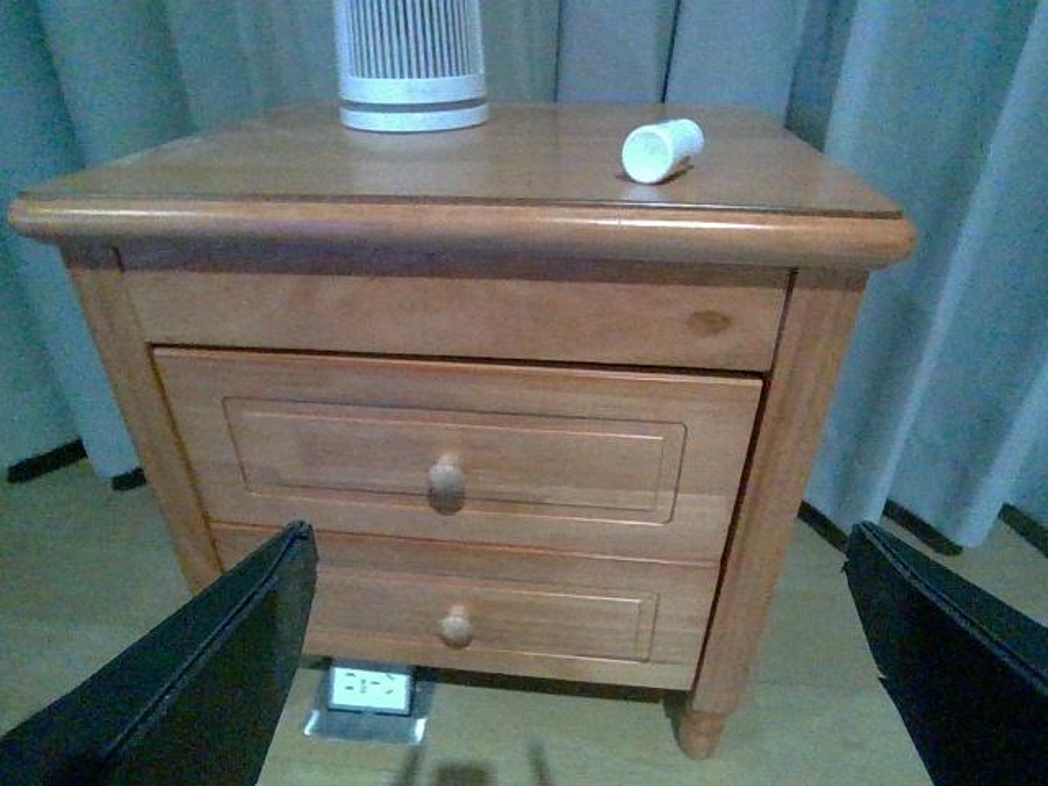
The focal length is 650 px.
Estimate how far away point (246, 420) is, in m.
0.43
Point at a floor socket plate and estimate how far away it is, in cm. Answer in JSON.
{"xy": [369, 690], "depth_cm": 61.5}
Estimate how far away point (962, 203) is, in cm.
59.5
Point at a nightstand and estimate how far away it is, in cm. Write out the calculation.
Position in the image: (493, 313)
Opposite edges: (64, 256), (813, 459)
Size in the image = √((813 − 64)² + (459 − 256)²) = 776 px
Physical size ≈ 45.9 cm
Depth = focal length × physical size ÷ size in the image = 650 × 45.9 ÷ 776 = 38.4 cm
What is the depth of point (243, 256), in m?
0.36
